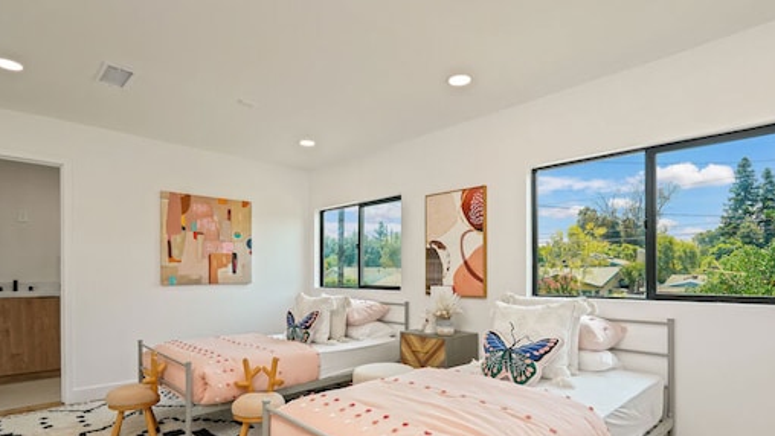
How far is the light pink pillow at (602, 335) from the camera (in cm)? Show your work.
Edge pixels: (579, 333), (626, 333)
Actual size ≈ 30.6 cm
Size in the image = 626 − 579 = 47 px
Focal length ≈ 430 px
Depth = focal length × actual size ÷ size in the image = 430 × 30.6 ÷ 47 = 280.0 cm
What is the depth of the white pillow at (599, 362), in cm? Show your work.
Edge pixels: (578, 362), (619, 362)
Actual size ≈ 26.2 cm
Size in the image = 619 − 578 = 41 px
Depth = focal length × actual size ÷ size in the image = 430 × 26.2 ÷ 41 = 274.8 cm
